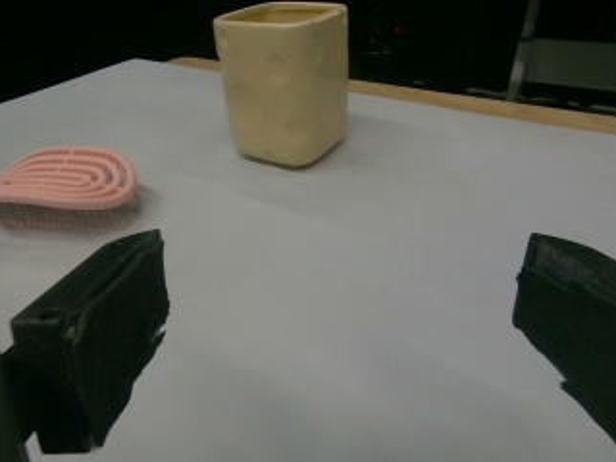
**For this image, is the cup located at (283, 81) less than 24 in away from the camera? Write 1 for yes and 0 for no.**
1

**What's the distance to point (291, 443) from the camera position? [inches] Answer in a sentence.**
Measured from the camera, point (291, 443) is 6.5 in away.

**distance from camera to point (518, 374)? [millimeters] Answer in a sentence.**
Point (518, 374) is at a depth of 184 mm.

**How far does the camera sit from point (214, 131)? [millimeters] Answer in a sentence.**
Point (214, 131) appears at a camera distance of 414 mm.

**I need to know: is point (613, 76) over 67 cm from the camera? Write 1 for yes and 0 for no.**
1

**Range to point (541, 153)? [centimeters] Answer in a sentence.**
Seen from the camera, point (541, 153) lies at a depth of 33.9 cm.

